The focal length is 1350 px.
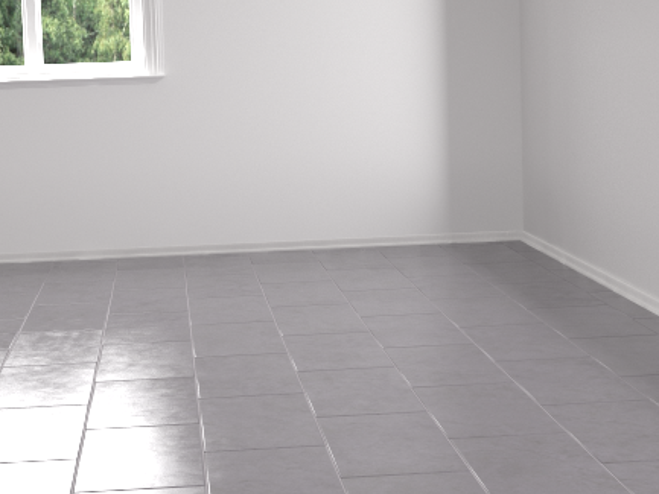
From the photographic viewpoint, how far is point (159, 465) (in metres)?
3.23

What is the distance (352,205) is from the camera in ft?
21.2

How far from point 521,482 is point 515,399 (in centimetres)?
70

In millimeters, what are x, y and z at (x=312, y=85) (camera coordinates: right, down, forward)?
(-80, -764, 6360)

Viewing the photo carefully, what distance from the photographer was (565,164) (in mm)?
5844

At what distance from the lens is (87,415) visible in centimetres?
369

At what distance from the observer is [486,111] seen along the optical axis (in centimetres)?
648

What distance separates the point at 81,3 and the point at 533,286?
2.58 metres

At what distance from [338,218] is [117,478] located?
11.3 feet

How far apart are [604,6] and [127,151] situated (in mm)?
2334

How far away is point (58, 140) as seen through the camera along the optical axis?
6251 mm

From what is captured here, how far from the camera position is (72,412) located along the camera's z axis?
3707 millimetres

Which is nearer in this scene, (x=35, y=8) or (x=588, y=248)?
(x=588, y=248)

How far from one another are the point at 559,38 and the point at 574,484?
3146mm

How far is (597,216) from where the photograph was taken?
5.45 meters

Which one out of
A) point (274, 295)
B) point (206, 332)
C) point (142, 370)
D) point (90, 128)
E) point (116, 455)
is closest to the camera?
point (116, 455)

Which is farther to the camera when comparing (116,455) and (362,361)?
(362,361)

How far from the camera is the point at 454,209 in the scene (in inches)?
257

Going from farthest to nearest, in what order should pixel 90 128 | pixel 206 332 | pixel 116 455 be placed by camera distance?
pixel 90 128 > pixel 206 332 > pixel 116 455

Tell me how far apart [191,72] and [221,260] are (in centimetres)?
90

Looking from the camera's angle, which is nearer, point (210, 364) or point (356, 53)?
point (210, 364)

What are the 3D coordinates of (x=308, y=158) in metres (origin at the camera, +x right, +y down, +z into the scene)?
(-0.10, -0.42, 6.41)

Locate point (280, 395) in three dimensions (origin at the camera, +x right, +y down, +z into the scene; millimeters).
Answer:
(-139, 419, 3836)
